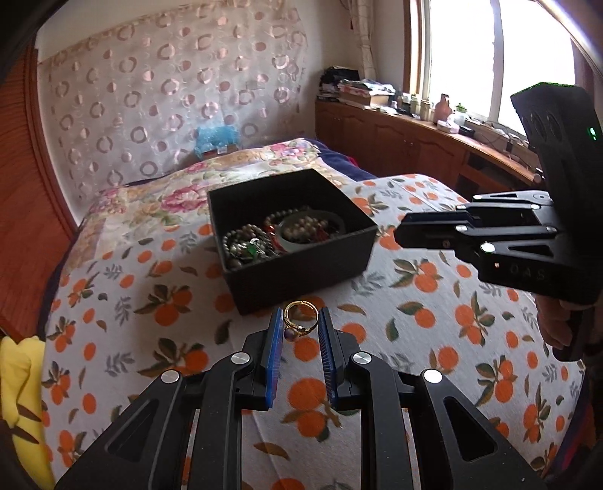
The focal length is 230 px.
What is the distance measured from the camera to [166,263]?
0.232 m

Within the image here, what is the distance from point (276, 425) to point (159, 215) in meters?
0.965

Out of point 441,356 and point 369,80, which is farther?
point 369,80

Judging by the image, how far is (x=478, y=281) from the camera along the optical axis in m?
0.211

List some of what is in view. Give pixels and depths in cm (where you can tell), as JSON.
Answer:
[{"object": "floral quilt", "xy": [177, 196], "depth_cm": 95.4}, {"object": "black box", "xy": [302, 271], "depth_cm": 18.0}, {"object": "bed", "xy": [433, 301], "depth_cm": 19.6}, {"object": "circle-patterned curtain", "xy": [151, 94], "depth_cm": 117.8}, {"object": "wooden cabinet", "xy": [407, 139], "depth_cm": 125.0}, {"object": "pale bangle", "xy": [313, 229]}]

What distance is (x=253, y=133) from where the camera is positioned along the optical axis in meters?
1.823

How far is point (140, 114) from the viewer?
4.037ft

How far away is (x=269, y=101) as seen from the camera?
5.548 ft

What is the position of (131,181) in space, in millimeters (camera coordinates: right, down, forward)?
(-1457, -646, 1526)

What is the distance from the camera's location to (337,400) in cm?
6.8

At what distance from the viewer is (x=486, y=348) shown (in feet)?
0.502

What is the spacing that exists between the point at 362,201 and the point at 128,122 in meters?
1.965

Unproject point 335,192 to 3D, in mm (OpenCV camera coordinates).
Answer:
(35, -67, 232)

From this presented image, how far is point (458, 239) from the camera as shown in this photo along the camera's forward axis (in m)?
0.112

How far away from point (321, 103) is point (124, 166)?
1.842 meters

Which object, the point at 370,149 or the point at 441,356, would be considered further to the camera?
the point at 370,149

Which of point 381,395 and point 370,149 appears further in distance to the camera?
point 370,149

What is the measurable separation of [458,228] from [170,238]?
299mm
